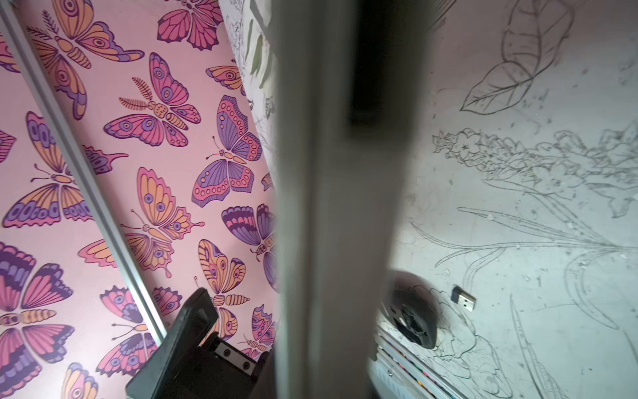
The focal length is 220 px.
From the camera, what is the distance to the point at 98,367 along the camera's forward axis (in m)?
0.56

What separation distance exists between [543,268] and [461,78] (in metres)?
0.14

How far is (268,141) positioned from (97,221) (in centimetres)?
42.2

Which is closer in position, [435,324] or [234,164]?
[435,324]

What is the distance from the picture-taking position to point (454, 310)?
0.762 feet

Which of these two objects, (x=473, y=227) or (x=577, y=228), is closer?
(x=577, y=228)

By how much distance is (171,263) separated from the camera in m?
0.61

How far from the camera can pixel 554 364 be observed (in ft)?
0.56

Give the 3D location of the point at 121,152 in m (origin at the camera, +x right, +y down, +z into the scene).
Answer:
(-0.463, -0.096, 0.539)

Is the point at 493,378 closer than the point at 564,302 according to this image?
No

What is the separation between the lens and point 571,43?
112 millimetres

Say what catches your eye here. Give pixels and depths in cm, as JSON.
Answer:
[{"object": "wireless mouse receiver", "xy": [464, 299], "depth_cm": 21.5}]

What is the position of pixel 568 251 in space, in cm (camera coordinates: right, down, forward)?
(16.0, 3.3, 14.0)

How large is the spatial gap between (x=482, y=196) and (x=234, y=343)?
2.590 feet

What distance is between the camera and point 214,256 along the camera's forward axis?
65.7 centimetres

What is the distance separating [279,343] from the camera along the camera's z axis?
0.180ft

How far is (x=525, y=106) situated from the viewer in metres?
0.13

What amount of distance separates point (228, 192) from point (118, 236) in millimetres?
265
